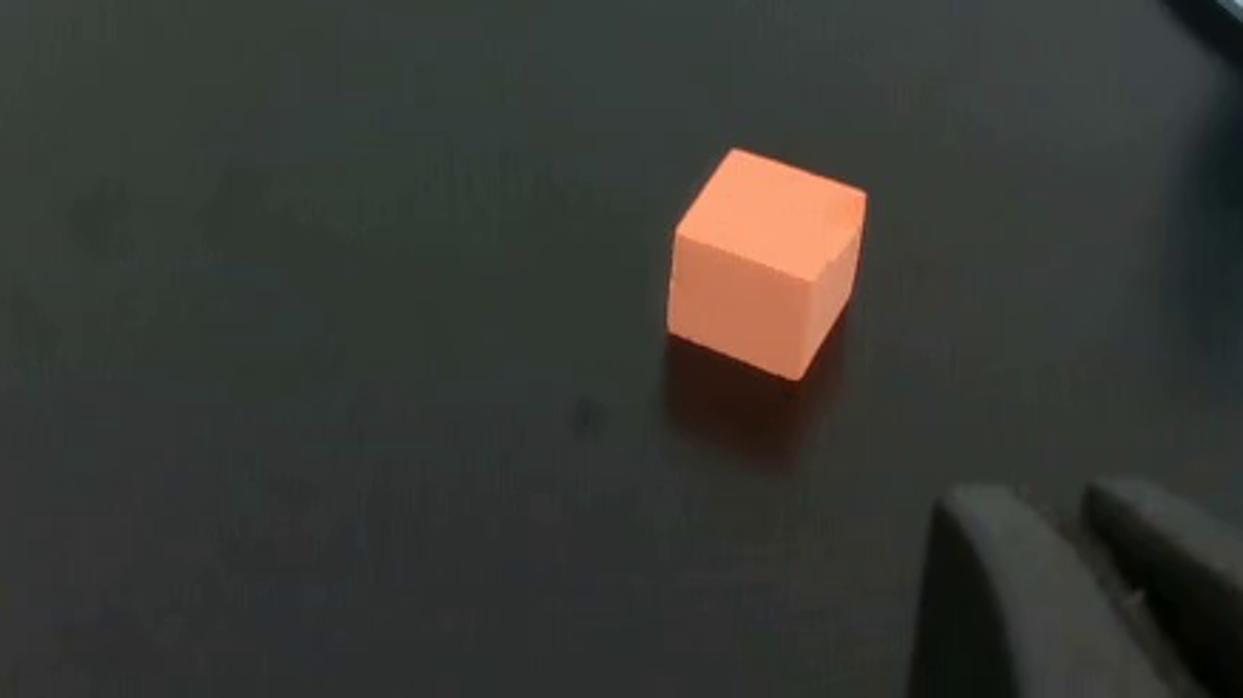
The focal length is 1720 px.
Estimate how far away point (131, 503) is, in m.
0.418
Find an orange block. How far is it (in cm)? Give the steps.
Pixel: (767, 265)
Endpoints: (729, 358), (796, 168)
Apparent span = sqrt((796 - 729)**2 + (358 - 168)**2) = 201 px
Actual span ~ 5.2 cm
Distance from the camera = focal length * actual span / apparent span = 1720 * 5.2 / 201 = 44.5 cm
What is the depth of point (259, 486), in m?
0.420
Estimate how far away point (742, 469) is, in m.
0.417
